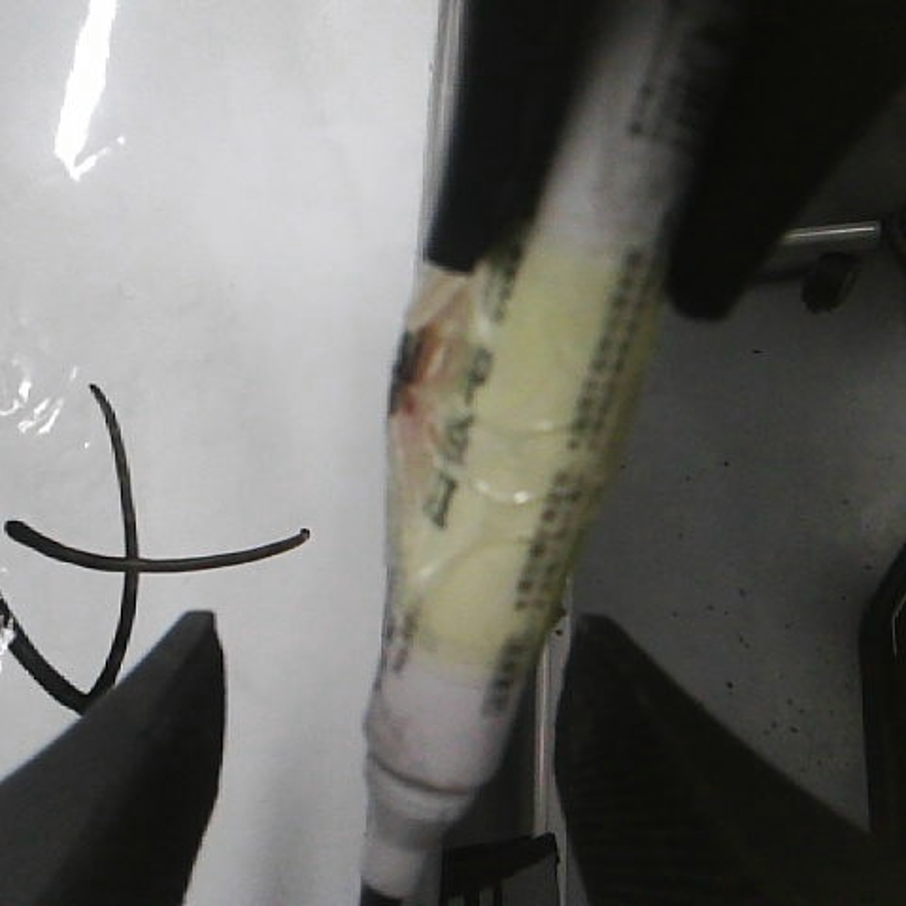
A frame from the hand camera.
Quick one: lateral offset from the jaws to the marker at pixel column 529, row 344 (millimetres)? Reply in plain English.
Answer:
12 mm to the right.
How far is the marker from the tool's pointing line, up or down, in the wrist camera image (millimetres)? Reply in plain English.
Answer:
Should be 49 mm up.
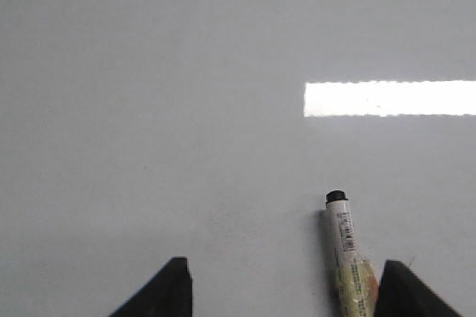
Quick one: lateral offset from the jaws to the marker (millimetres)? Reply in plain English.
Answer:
47 mm to the right.
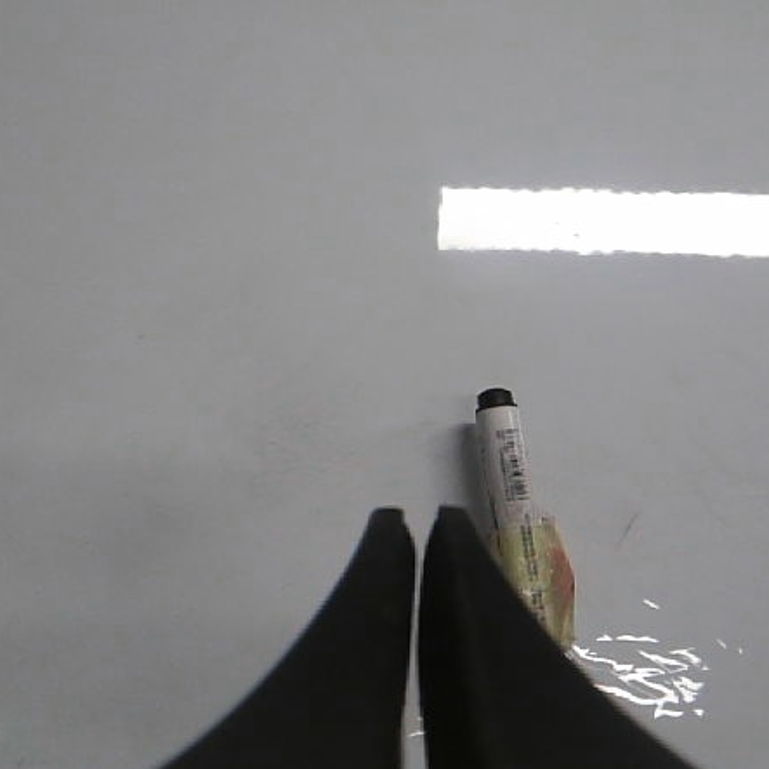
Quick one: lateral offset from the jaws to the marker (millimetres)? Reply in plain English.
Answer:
39 mm to the right.
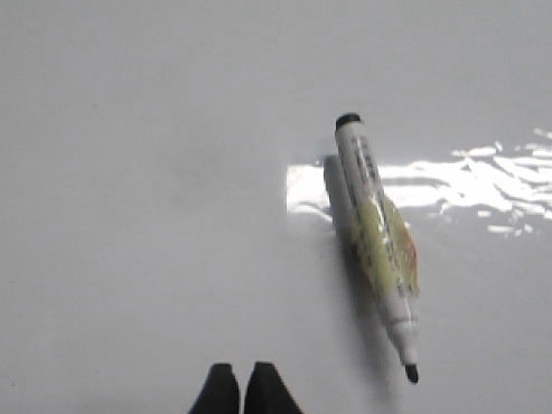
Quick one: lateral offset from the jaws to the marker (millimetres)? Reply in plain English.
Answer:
66 mm to the right.
